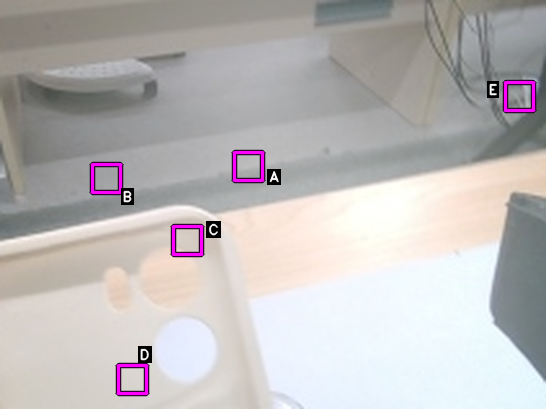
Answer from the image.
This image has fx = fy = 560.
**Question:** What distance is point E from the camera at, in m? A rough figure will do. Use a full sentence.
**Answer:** The depth of point E is 1.8 m.

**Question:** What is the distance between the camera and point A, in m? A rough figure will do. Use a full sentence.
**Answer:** Relative to the camera, point A sits at a depth of 1.6 m.

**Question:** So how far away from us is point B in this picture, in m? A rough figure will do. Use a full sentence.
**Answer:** The camera is separated from point B by 1.5 m.

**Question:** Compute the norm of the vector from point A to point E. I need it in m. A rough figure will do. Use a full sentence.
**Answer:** Going straight from point A to point E covers 0.9 m.

